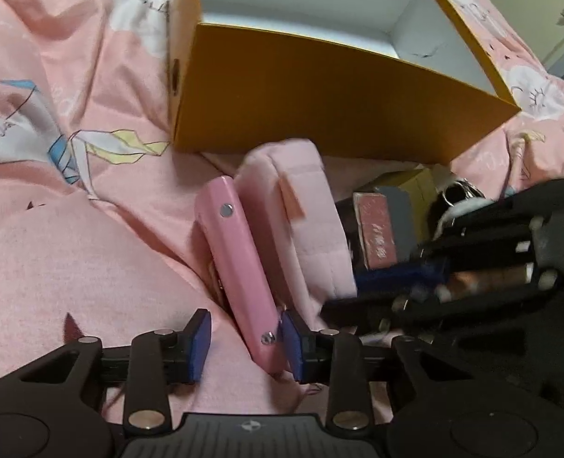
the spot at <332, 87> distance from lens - 20.0 centimeters.
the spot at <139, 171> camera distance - 22.6 centimeters.
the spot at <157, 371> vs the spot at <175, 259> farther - The spot at <175, 259>.
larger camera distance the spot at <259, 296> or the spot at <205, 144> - The spot at <205, 144>.
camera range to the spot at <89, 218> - 14.8 centimeters.
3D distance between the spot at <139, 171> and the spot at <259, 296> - 12.8 centimeters.
